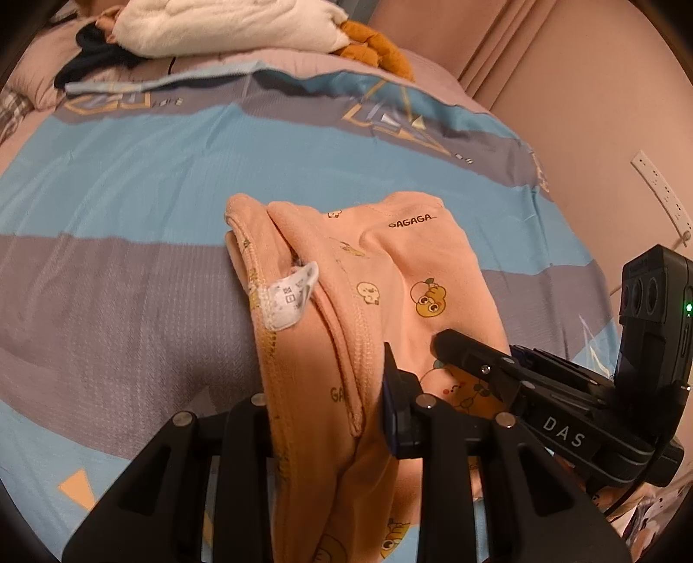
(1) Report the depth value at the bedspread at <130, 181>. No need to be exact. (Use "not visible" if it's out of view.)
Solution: About 0.19 m from the camera.
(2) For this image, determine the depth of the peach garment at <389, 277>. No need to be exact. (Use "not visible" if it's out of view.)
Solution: I'd estimate 0.15 m.
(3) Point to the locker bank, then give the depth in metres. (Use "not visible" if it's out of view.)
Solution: not visible
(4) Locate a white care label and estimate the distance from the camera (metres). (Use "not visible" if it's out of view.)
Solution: <287, 299>, 0.09 m
